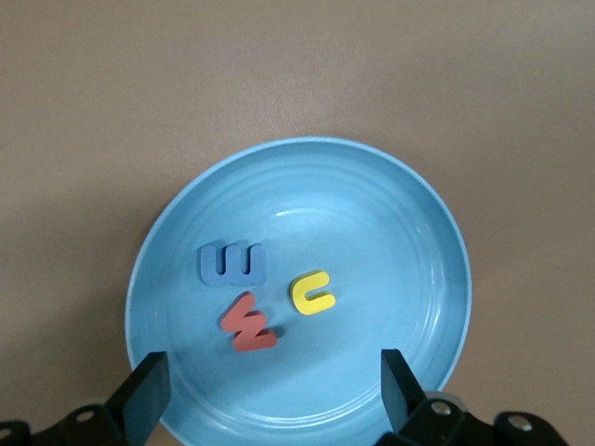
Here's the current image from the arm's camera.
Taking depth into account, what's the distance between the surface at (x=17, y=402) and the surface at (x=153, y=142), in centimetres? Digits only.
16.1

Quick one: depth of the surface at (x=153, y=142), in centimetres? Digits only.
19.4

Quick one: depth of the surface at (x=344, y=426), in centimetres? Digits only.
22.7

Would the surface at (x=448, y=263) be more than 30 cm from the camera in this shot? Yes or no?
no

